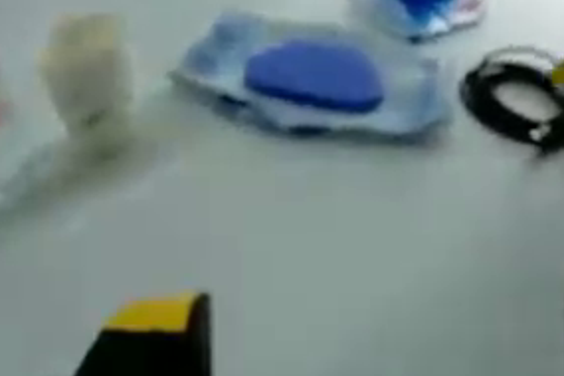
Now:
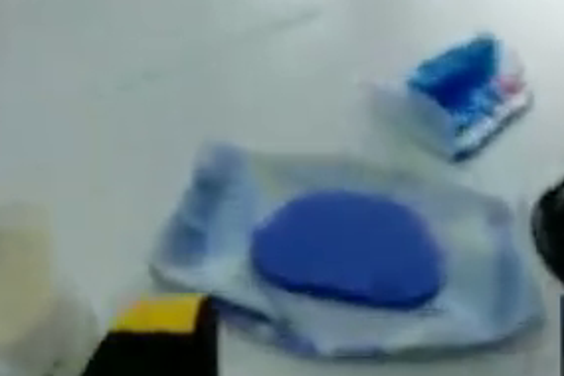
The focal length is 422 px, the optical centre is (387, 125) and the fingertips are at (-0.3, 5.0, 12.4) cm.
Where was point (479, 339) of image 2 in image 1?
[401, 130]
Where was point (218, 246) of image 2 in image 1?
[224, 68]
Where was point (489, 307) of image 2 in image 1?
[412, 115]
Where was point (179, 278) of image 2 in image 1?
[192, 79]
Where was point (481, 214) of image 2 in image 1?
[418, 67]
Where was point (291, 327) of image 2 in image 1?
[263, 110]
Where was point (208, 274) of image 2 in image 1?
[214, 81]
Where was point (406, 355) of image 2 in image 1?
[345, 133]
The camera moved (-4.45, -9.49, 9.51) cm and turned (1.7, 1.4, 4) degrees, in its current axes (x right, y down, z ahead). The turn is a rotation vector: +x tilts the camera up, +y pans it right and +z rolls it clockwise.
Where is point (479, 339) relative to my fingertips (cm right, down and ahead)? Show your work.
Match in image 1: (401, 130)
Lens distortion: too large to triangulate
Estimated depth ≈ 19.0 cm
Right of the camera ≈ 4.7 cm
Down from the camera ≈ 10.8 cm
Offset = (right, down, depth) − fingertips = (4.7, 10.8, 19.0) − (-0.3, 5.0, 12.4) = (5.0, 5.8, 6.6) cm
Between the fingers? no
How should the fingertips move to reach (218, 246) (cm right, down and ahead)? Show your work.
Match in image 1: (224, 68)
Lens distortion: too large to triangulate
Estimated depth ≈ 21.3 cm
Right of the camera ≈ -9.3 cm
Down from the camera ≈ 6.7 cm
Offset = (right, down, depth) − fingertips = (-9.3, 6.7, 21.3) − (-0.3, 5.0, 12.4) = (-9.0, 1.7, 8.9) cm
Between the fingers? no
